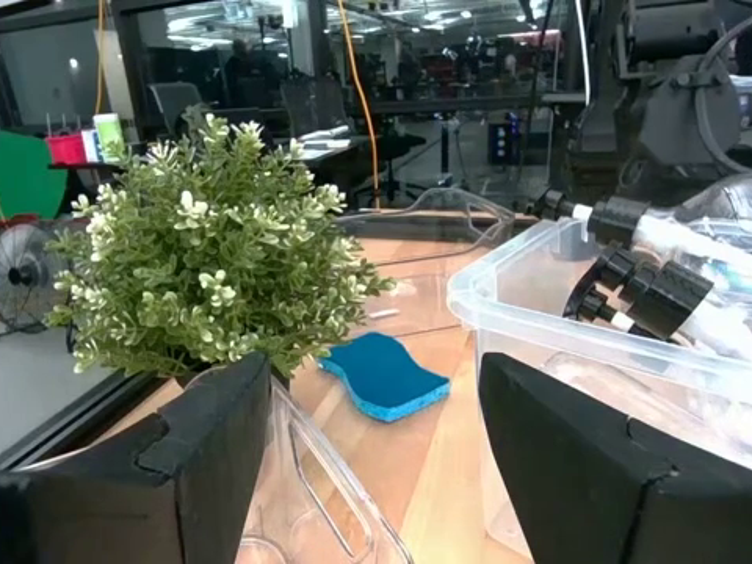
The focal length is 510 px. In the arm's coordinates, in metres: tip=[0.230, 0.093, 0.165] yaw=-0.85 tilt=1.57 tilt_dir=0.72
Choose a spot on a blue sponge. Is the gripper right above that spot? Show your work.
Blue sponge: pixel (395, 389)
Spot straight below the gripper: below the picture
Error right in the picture ≈ 0.031 m
Error up in the picture ≈ 0.255 m
Picture right, in the arm's axes = (cos(yaw), sin(yaw)) = (cos(-0.85), sin(-0.85)) = (0.660, -0.751)
Picture up, in the arm's axes = (-sin(yaw), cos(yaw)) = (0.751, 0.660)
Move = error right × picture right + error up × picture up = 0.031 × (0.660, -0.751) + 0.255 × (0.751, 0.660) = (0.212, 0.145) m
Target = tip + move = (0.230, 0.093) + (0.212, 0.145) = (0.442, 0.238) m
Length of the move = √(0.212² + 0.145²) = 0.257 m
Lined up (within 0.02 m)? 0.257 ≥ 0.02, so no
